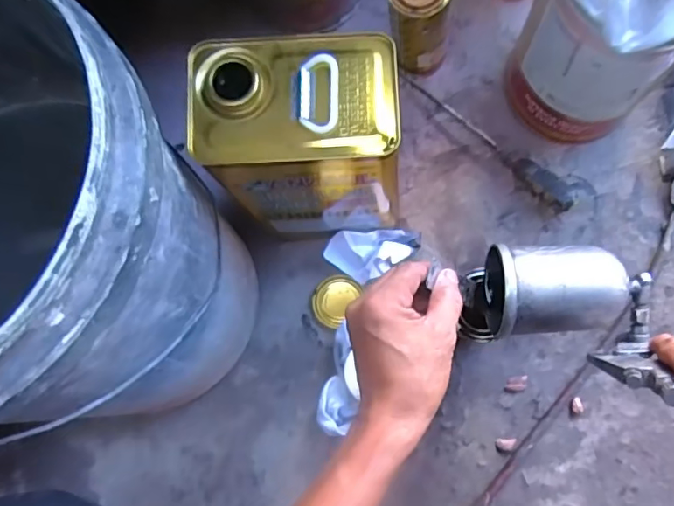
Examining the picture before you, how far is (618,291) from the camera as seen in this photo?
40.4 centimetres

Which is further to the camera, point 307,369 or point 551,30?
point 307,369

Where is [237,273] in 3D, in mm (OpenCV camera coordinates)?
(-101, 24, 559)

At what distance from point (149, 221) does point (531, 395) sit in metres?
0.475

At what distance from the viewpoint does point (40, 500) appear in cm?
33.3

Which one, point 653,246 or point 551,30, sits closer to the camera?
point 551,30

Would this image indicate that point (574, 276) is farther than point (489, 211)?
No

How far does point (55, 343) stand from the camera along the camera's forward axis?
29.7 cm

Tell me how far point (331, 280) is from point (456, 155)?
227 mm

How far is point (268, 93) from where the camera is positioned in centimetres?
44.5

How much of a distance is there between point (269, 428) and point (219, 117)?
361mm

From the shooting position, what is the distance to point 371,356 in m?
0.358

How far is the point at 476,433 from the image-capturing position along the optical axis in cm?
59.3

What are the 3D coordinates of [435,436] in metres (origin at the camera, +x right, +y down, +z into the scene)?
(0.118, 0.219, 0.591)

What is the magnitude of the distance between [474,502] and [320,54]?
1.655 ft

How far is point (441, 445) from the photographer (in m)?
0.590

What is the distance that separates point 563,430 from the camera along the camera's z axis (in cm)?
58.5

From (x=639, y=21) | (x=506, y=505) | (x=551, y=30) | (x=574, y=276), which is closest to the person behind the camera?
(x=574, y=276)

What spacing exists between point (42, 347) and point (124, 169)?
4.22 inches

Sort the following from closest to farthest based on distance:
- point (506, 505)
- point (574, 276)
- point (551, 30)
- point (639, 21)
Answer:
point (574, 276)
point (639, 21)
point (551, 30)
point (506, 505)

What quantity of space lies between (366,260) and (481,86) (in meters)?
0.277

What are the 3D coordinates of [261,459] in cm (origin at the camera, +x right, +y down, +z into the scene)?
(-8.8, 24.7, 61.3)

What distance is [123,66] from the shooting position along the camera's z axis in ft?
1.150
